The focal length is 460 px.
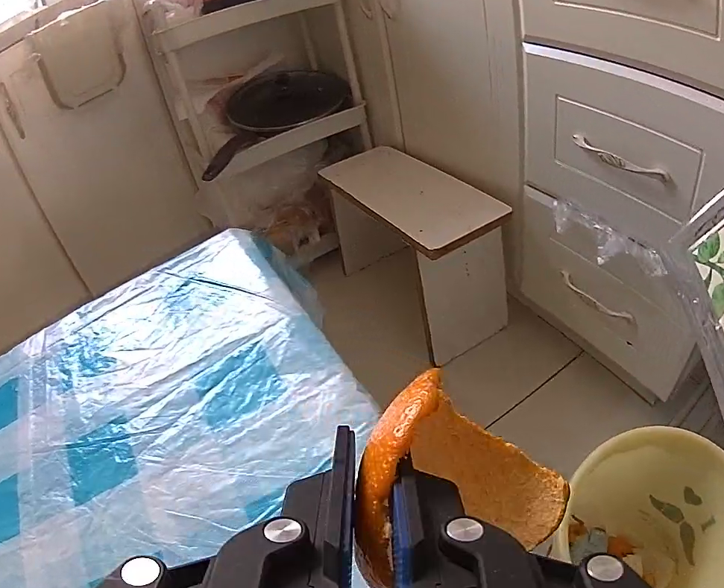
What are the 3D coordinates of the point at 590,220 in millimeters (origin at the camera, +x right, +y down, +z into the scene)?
(313, -104, 570)

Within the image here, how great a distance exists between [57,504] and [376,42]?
870 millimetres

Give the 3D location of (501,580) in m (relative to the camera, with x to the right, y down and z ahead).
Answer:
(0.023, 0.046, 0.062)

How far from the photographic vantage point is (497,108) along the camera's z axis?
63.1 cm

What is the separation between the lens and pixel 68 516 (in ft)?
0.74

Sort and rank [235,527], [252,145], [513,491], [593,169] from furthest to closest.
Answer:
[252,145]
[593,169]
[235,527]
[513,491]

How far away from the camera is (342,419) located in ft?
0.83

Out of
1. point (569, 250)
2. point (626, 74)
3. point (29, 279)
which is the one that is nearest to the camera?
point (626, 74)

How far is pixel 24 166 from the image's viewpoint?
798 millimetres

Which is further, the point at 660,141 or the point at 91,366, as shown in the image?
the point at 660,141

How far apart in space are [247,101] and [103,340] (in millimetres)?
732

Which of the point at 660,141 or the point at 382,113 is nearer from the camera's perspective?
the point at 660,141

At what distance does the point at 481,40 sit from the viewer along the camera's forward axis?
0.58 meters

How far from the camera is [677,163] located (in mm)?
408

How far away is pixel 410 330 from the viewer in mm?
889

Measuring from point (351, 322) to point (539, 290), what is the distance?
1.249 feet

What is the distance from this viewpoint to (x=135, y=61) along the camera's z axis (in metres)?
0.83

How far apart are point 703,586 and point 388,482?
0.49 m

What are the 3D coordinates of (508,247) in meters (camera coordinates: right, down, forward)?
(0.255, -0.082, 0.769)

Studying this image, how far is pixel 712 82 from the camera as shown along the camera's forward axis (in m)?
0.32

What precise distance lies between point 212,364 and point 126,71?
0.86 m

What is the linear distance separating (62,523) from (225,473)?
12.4cm

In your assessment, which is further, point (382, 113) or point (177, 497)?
point (382, 113)
